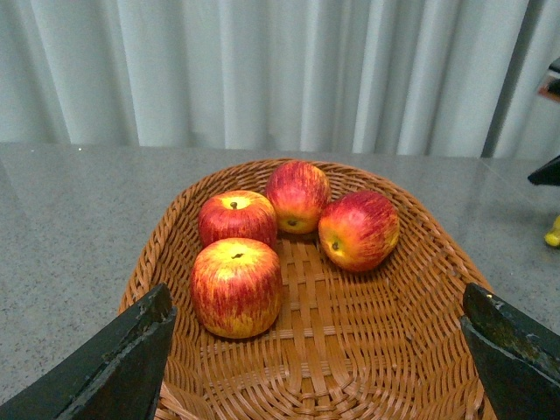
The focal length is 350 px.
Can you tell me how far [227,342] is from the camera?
0.834 ft

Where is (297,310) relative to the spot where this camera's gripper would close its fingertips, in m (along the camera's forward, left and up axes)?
(0.184, -0.006, -0.056)

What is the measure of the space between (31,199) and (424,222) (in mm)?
494

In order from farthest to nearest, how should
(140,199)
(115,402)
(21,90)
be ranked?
(21,90) > (140,199) > (115,402)

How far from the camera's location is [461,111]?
2.040 feet

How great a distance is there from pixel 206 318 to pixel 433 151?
1.959ft

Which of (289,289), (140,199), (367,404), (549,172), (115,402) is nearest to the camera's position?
(115,402)

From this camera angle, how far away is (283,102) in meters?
0.651

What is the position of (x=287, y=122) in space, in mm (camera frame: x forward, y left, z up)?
(666, -14, 177)

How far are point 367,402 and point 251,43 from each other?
0.545 metres

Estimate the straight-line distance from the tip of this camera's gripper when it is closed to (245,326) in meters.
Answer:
0.151

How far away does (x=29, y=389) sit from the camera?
0.061 m

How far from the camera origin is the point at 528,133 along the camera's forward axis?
2.109 feet

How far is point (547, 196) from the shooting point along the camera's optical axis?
50.7 centimetres

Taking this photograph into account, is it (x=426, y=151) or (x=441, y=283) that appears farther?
(x=426, y=151)

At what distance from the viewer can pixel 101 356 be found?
0.226 feet

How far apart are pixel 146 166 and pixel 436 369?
0.508m

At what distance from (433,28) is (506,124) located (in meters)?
0.223

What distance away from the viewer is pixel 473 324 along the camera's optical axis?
0.094m

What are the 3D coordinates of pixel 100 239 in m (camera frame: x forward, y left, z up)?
(0.390, 0.202, -0.027)

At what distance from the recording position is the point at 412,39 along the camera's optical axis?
0.582m

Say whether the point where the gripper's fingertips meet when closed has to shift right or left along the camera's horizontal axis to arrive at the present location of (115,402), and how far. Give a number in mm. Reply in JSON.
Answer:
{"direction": "left", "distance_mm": 42}

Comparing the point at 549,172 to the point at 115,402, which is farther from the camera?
the point at 549,172

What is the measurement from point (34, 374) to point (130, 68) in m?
0.503

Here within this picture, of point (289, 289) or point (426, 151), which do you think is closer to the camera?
point (289, 289)

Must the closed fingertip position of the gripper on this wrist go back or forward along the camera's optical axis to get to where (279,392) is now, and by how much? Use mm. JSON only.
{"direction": "forward", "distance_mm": 122}

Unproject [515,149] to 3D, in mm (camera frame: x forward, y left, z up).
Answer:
(653, -445, 125)
